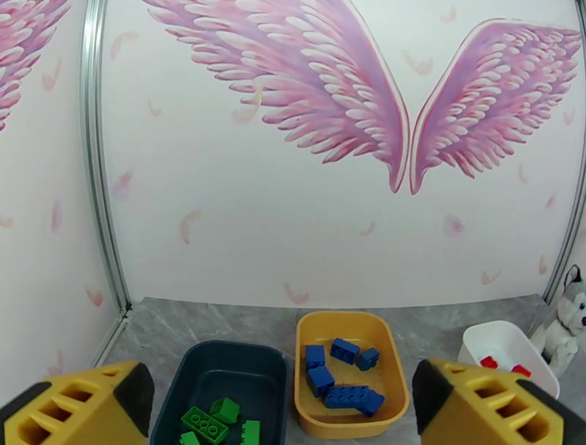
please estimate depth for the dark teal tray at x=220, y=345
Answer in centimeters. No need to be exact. 46cm.
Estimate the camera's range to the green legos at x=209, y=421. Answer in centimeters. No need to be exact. 36cm.
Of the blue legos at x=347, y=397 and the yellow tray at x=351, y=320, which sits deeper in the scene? The yellow tray.
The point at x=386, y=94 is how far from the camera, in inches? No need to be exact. 19in.
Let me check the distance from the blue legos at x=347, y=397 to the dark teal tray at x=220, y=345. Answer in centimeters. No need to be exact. 21cm.
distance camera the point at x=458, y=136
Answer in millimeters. 508mm.
